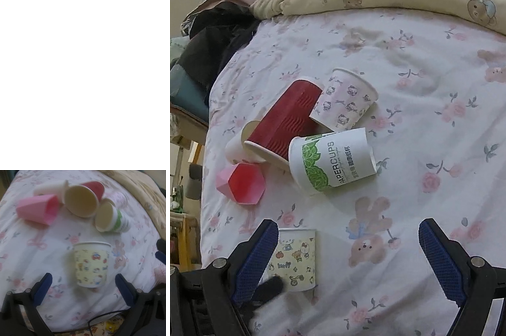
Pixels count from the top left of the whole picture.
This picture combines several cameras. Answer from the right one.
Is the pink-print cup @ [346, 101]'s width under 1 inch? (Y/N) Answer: N
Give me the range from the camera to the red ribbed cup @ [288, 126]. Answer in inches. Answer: Around 9.5 inches.
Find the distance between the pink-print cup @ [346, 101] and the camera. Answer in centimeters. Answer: It's roughly 22.3 centimeters from the lens.
